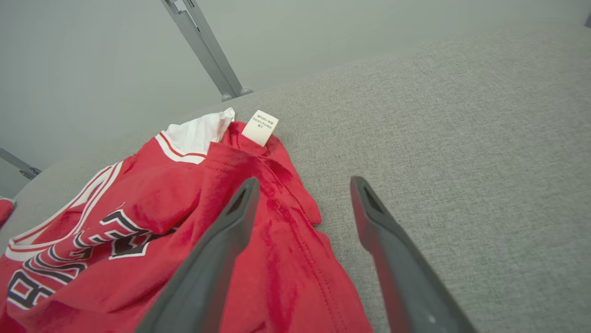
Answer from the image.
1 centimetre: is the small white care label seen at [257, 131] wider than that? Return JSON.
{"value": true}
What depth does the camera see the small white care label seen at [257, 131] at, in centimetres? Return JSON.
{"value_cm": 22.8}
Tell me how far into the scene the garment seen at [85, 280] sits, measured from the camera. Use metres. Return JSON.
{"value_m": 0.175}
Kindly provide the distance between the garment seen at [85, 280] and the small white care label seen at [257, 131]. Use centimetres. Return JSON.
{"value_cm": 19.1}
